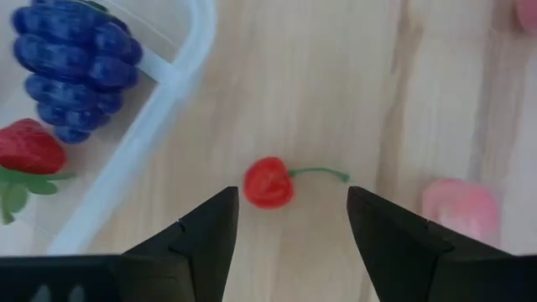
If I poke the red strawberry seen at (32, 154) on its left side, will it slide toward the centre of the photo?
yes
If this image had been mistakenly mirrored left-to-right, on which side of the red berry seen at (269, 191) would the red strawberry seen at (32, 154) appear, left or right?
right
